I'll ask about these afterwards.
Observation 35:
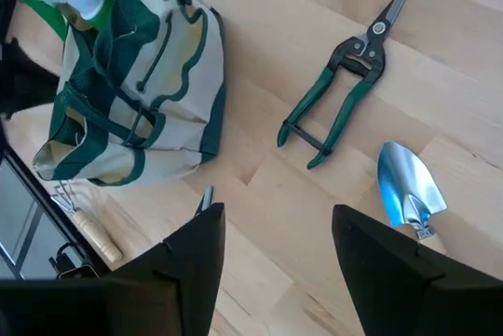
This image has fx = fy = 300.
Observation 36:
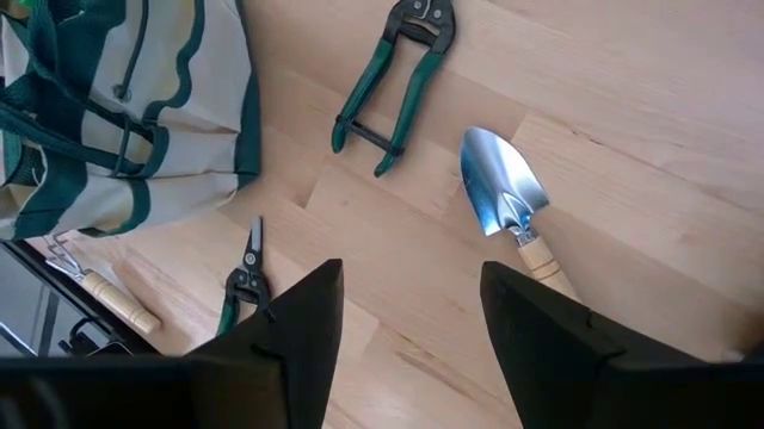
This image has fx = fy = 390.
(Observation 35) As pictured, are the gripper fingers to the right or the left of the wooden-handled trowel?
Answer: left
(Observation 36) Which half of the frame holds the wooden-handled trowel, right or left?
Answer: right
